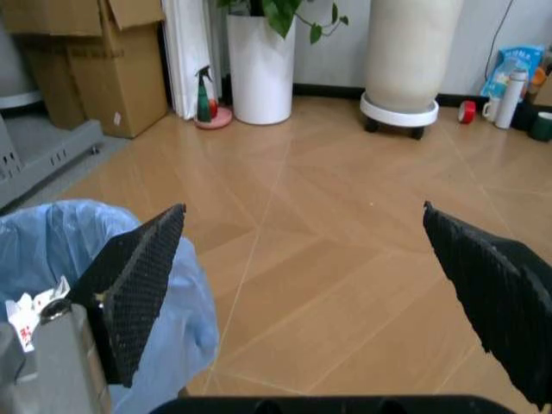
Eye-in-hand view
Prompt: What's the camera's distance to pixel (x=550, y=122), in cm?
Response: 136.9 centimetres

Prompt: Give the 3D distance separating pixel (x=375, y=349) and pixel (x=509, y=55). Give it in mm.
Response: 1691 millimetres

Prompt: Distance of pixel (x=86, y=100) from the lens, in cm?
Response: 141.0 centimetres

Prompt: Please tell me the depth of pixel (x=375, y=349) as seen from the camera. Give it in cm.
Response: 64.2 centimetres

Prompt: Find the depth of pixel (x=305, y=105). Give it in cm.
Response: 183.7 centimetres

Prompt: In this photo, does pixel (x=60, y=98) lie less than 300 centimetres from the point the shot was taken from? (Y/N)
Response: Y

